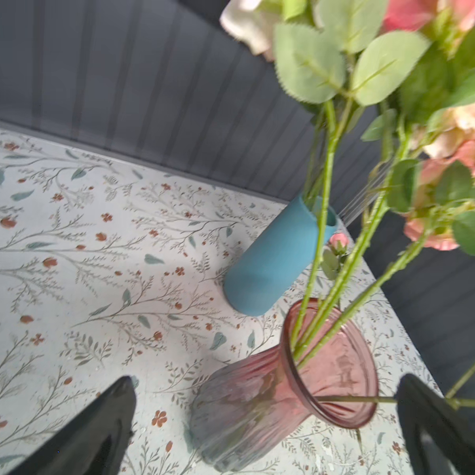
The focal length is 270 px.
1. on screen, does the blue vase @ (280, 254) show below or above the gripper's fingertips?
Above.
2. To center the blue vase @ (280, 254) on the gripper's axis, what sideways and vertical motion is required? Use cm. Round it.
Right: 2 cm, down: 11 cm.
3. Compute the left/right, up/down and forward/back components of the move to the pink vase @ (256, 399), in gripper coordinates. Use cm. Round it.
Left: 1 cm, down: 16 cm, forward: 10 cm.
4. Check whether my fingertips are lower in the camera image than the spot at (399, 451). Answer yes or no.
No.
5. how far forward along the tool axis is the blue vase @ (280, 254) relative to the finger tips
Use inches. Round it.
Approximately 11 in.
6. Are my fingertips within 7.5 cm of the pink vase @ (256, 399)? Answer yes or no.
No.
